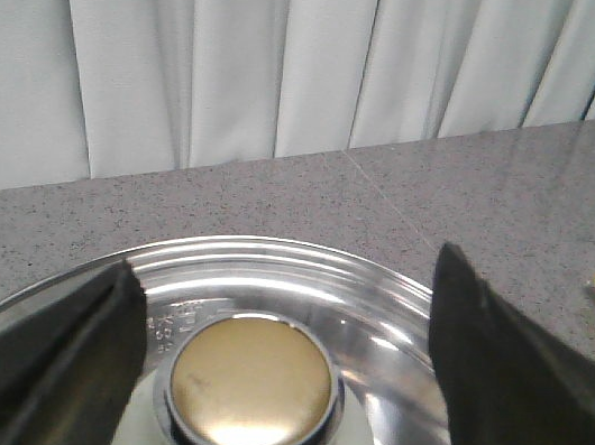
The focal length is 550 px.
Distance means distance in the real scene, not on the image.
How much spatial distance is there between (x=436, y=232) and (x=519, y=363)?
0.451 meters

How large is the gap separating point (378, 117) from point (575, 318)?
297 mm

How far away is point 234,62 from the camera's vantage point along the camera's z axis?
51.5 centimetres

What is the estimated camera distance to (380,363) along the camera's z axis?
0.247 m

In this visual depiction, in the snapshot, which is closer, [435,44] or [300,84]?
[300,84]

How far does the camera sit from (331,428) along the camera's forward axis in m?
0.130

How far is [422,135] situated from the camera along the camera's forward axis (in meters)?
0.677

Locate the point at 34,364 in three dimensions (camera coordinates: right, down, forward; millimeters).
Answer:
(-34, 19, 75)

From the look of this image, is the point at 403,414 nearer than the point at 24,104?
Yes

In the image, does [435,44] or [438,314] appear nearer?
[438,314]

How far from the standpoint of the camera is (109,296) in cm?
9.5

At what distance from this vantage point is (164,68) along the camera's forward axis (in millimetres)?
489

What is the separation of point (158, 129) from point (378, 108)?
24.9cm

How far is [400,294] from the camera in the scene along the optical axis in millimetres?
245

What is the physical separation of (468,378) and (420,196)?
1.604 ft

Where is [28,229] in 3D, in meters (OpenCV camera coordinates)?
(-0.223, 0.005, 0.464)

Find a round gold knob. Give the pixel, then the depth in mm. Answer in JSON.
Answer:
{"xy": [252, 390], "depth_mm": 132}

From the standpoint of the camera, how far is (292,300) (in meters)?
0.256
